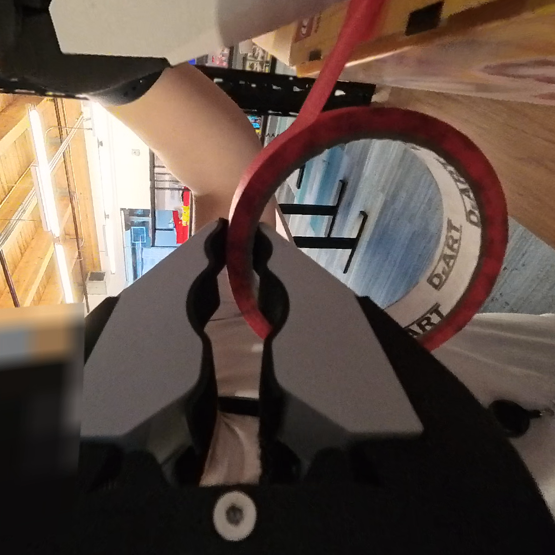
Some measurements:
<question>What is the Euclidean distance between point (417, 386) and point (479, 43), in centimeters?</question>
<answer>7.6 cm</answer>
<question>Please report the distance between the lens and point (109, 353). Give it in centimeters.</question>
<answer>7.7 cm</answer>
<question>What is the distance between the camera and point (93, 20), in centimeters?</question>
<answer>11.2 cm</answer>
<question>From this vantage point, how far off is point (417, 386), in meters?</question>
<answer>0.076 m</answer>
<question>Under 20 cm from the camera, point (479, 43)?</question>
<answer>yes</answer>
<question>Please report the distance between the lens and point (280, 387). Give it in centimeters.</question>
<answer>7.3 cm</answer>
